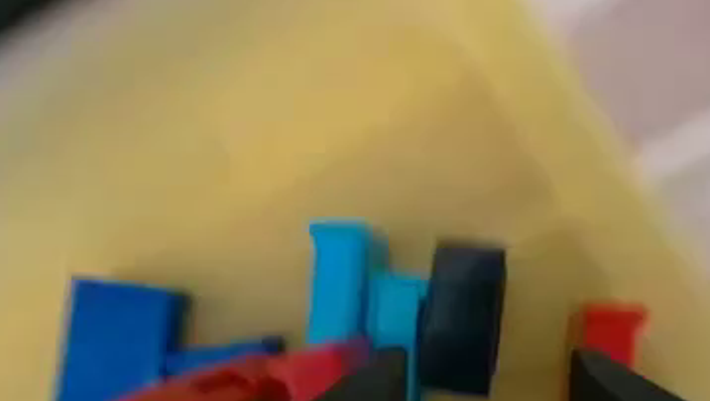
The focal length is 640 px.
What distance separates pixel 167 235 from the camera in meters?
0.228

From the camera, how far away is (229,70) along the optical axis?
0.232m

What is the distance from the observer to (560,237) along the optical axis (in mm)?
195

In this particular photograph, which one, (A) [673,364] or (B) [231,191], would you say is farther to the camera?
(B) [231,191]

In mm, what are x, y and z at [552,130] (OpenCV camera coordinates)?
(63, -22, 201)

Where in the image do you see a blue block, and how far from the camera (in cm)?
(114,346), 20.7 cm

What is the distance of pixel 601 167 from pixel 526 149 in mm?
24

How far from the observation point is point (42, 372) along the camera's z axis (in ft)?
0.762

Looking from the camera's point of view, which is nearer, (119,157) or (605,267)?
(605,267)

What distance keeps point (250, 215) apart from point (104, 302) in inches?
2.11

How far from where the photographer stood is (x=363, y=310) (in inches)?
6.85

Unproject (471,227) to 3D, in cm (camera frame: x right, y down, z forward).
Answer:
(3.7, 0.9, 20.3)

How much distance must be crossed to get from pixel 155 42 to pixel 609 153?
0.161m

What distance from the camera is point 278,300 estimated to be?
215 millimetres

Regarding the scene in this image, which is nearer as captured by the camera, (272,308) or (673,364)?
(673,364)

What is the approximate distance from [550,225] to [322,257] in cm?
7.3

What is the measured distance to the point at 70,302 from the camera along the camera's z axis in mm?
213

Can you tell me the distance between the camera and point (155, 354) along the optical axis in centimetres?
20.4
